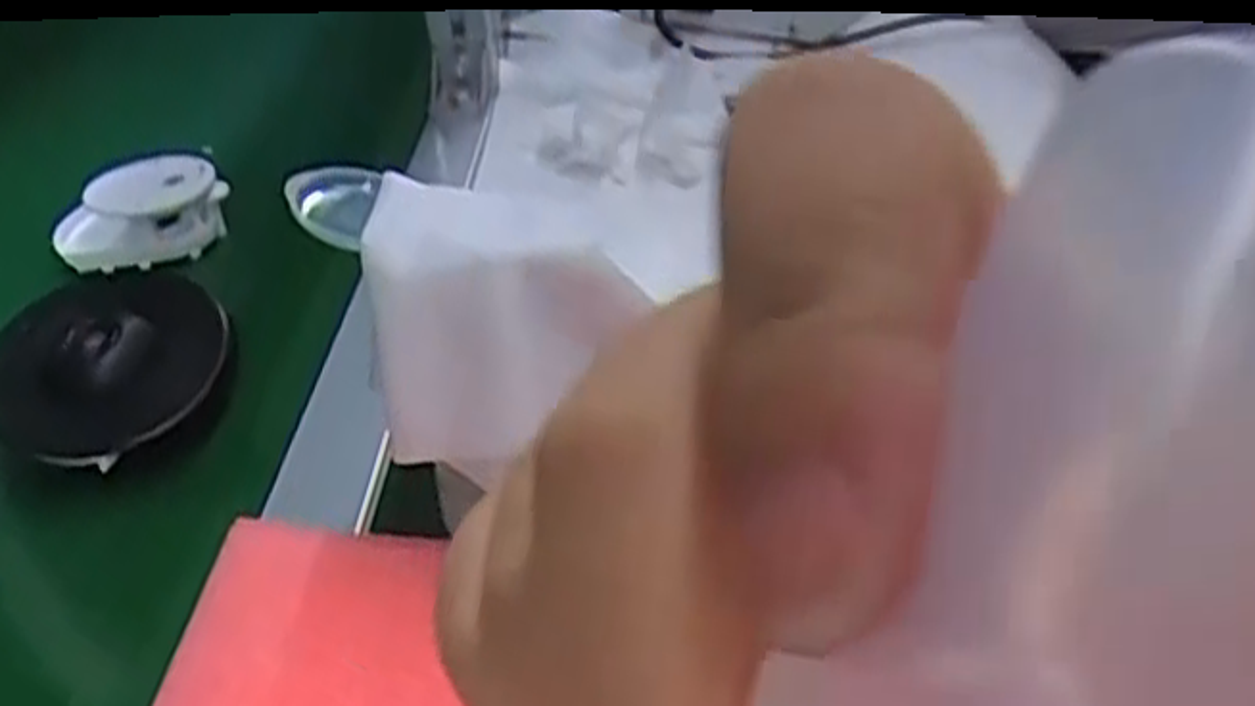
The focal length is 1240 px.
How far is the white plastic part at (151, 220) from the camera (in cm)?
64.2
